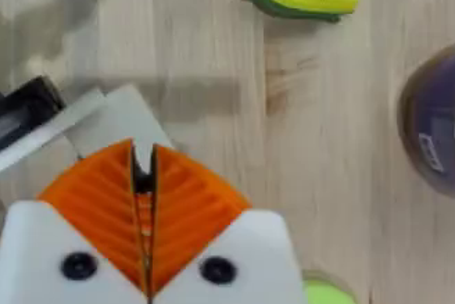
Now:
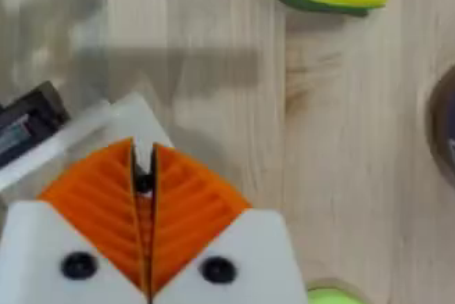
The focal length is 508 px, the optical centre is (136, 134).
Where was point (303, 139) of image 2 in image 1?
[283, 137]
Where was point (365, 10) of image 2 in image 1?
[336, 16]
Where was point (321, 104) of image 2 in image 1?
[299, 104]
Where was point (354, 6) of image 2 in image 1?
[326, 12]
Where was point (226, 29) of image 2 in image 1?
[209, 35]
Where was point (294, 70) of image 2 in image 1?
[273, 72]
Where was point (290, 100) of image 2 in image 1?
[271, 101]
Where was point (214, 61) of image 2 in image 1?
[198, 65]
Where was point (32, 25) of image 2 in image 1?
[27, 34]
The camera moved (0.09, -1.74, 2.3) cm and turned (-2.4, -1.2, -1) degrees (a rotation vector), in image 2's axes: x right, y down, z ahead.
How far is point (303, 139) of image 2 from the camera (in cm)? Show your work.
Same point in image 1: (283, 137)
Lens distortion: small
With the camera's turn undone = (283, 137) rotated by (2.4, 1.2, 1) degrees = (295, 118)
Parallax in y = 118 - 139 = -21 px
Pixels from centre = 118 - 134 = -16 px
Depth = (focal length * move down - pixels from centre * move ahead) / parallax = (508 * (-1.74) - (-16) * 2.3) / (-21) = (-883.92 - (-36.8)) / (-21) = -847.12 / (-21) = 40.3 cm
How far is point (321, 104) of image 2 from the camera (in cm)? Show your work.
Same point in image 1: (299, 104)
Lens distortion: small
With the camera's turn undone = (299, 104) rotated by (2.4, 1.2, 1) degrees = (312, 85)
Parallax in y = 85 - 104 = -19 px
Pixels from centre = 85 - 134 = -49 px
Depth = (focal length * move down - pixels from centre * move ahead) / parallax = (508 * (-1.74) - (-49) * 2.3) / (-19) = (-883.92 - (-112.7)) / (-19) = -771.22 / (-19) = 40.6 cm
